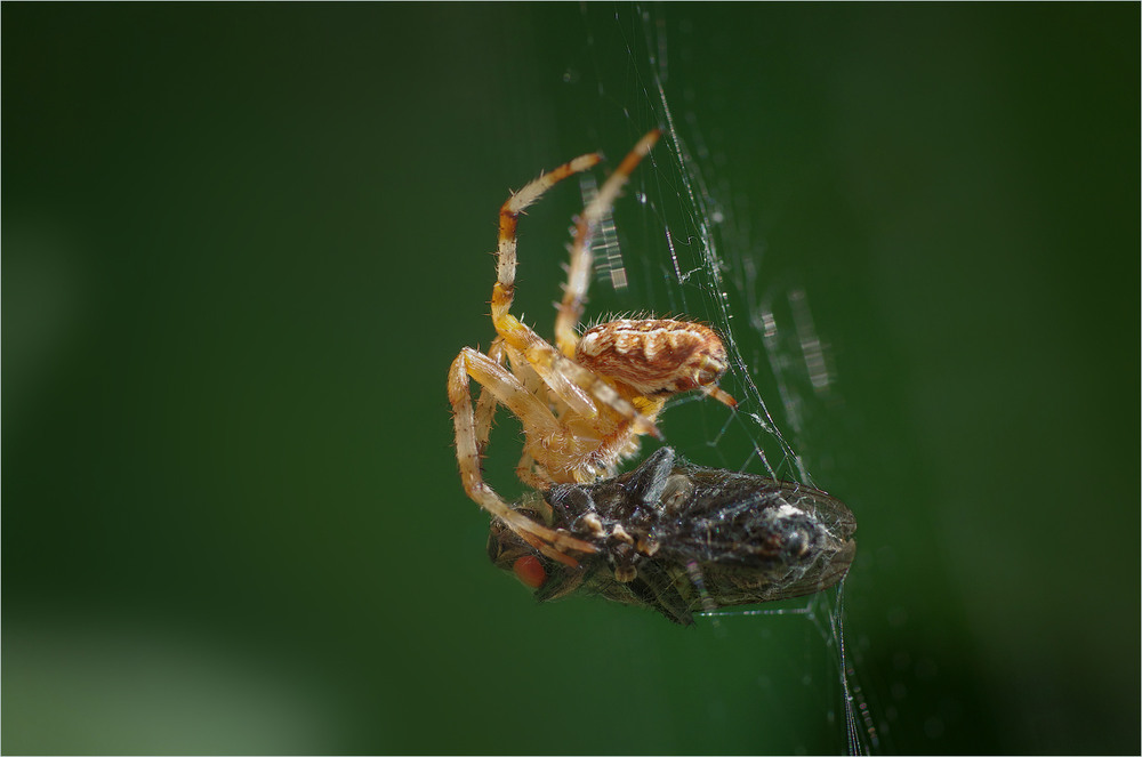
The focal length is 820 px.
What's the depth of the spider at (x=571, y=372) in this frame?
28 millimeters.

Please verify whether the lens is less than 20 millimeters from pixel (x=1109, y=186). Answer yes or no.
No.

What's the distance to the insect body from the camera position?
23 millimeters.

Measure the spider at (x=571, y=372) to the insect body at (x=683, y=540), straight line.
7 millimeters.

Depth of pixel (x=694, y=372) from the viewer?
27 millimeters.

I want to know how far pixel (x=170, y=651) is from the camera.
39 millimeters.

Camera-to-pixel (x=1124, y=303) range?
41 millimeters.

